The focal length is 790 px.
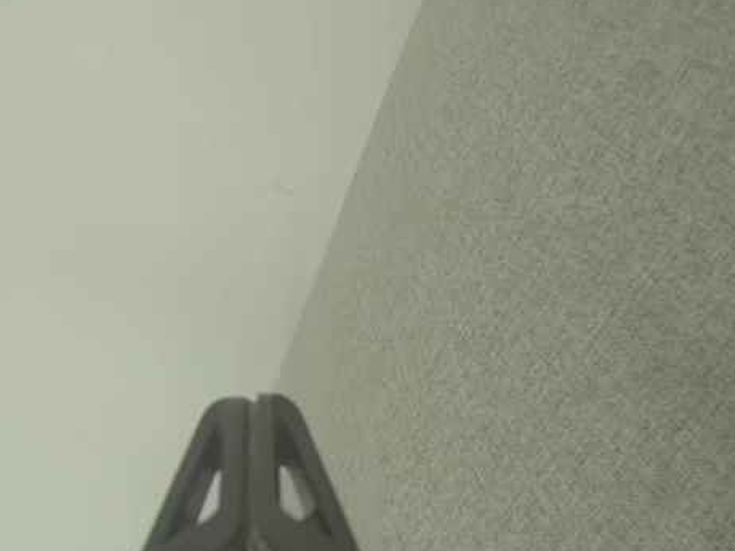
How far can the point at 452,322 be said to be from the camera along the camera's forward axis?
0.317 meters

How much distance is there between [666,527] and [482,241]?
0.495 feet

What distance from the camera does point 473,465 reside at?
268 millimetres

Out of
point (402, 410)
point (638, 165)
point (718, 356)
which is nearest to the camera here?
point (718, 356)

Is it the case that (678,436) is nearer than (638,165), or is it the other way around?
(678,436)

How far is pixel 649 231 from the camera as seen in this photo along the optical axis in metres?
0.225

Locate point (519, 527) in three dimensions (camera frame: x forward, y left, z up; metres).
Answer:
(0.233, -0.045, -0.075)

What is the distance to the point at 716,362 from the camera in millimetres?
188

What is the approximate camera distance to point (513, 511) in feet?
0.782

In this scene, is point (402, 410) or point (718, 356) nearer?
point (718, 356)

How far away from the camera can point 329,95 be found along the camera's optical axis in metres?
0.549

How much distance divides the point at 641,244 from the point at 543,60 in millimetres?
115

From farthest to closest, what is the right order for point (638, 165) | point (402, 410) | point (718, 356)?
point (402, 410) → point (638, 165) → point (718, 356)

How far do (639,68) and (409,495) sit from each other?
0.547 ft

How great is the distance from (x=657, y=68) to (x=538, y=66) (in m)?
0.076

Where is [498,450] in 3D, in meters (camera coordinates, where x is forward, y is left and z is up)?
(0.255, -0.042, -0.057)

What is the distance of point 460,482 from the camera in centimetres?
27.2

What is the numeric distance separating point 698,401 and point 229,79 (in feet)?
1.320

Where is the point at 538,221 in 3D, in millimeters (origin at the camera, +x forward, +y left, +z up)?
(279, -57, 17)

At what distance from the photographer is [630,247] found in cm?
23.0

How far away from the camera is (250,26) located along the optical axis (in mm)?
522

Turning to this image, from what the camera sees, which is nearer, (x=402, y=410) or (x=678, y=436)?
(x=678, y=436)

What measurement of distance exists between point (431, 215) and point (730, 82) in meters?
0.168
